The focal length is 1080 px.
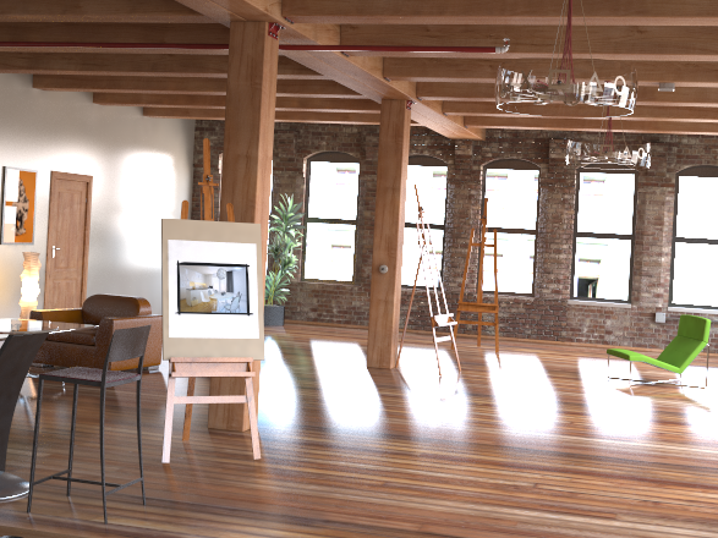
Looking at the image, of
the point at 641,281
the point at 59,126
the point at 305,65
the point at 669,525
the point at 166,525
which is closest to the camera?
the point at 166,525

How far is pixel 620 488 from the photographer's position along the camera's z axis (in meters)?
6.94

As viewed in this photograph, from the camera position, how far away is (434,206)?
17350 millimetres

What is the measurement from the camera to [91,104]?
15.0 metres

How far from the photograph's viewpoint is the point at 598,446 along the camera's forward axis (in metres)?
8.33

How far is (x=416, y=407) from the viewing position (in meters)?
9.76

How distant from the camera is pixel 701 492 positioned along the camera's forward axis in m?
6.95

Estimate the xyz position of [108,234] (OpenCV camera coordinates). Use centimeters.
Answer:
(-361, -51, 1572)

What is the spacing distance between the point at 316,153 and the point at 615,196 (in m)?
4.87

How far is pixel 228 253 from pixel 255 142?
1.09 metres

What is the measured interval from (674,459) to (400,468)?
7.27ft

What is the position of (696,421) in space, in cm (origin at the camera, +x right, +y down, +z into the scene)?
(307, 138, 982)

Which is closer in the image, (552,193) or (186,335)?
(186,335)

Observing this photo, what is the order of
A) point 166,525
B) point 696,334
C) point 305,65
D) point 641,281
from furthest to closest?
1. point 641,281
2. point 696,334
3. point 305,65
4. point 166,525

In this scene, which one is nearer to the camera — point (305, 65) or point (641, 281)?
point (305, 65)

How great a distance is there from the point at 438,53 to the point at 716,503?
446 cm

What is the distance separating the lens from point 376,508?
614 cm

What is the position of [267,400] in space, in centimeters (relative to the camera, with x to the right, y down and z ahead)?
(-82, 117, 973)

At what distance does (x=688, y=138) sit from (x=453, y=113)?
4400 millimetres

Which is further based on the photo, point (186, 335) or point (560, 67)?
point (186, 335)

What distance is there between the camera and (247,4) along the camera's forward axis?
749cm

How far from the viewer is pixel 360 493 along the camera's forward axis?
21.2ft

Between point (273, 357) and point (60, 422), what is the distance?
4891mm
